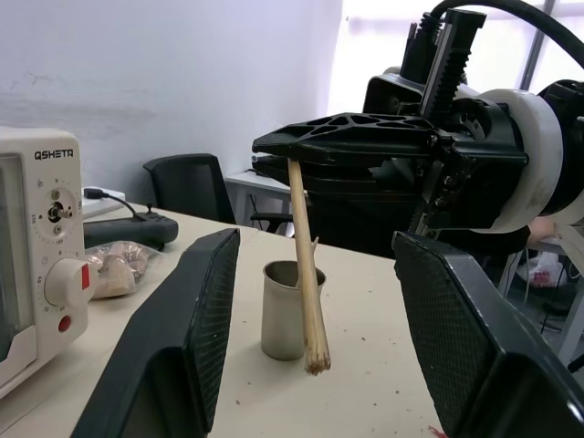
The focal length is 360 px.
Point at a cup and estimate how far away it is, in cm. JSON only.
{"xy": [286, 310], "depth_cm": 35.1}
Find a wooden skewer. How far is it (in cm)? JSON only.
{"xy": [307, 278], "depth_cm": 9.5}
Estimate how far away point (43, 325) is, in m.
0.28
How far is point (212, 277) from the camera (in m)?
0.07
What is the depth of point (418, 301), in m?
0.09
